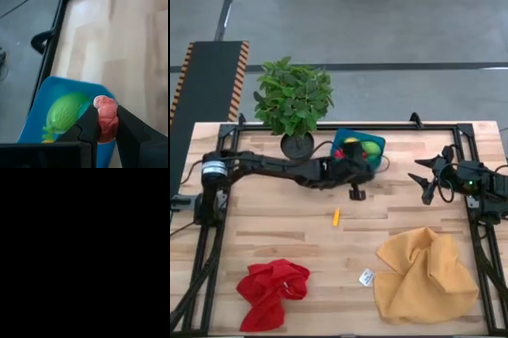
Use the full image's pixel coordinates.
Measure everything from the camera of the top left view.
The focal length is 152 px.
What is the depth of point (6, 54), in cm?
262.7
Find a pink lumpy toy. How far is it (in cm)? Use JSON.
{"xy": [106, 119], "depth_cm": 9.1}
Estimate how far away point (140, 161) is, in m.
0.059
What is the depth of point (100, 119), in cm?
9.1
